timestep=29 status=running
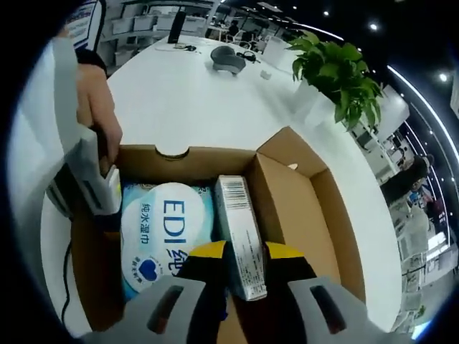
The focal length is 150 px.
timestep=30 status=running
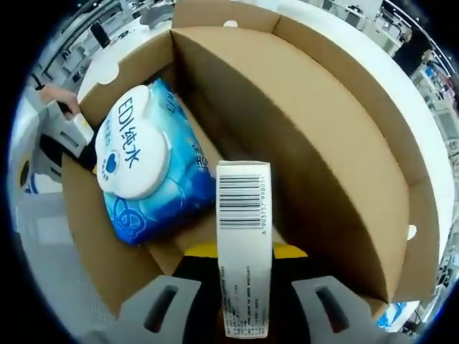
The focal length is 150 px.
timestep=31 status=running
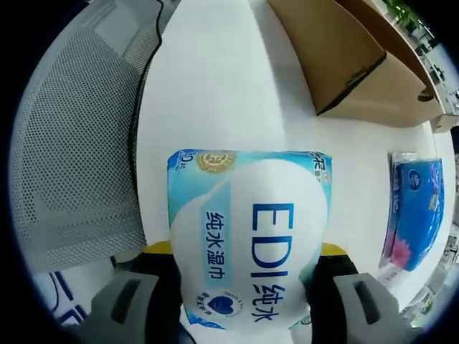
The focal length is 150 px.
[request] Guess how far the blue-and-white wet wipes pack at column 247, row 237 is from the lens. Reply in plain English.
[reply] Maybe 6.1 cm.
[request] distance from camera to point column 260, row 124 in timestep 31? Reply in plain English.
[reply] Around 11.8 cm.
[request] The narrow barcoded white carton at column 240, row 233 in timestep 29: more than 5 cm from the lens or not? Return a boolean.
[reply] True
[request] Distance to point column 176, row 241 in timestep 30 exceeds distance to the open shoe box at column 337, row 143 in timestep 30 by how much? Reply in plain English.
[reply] Point column 176, row 241 in timestep 30 sits 6.9 cm further back.
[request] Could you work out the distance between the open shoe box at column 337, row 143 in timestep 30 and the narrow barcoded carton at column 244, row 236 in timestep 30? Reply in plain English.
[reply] My estimate is 6.2 cm.
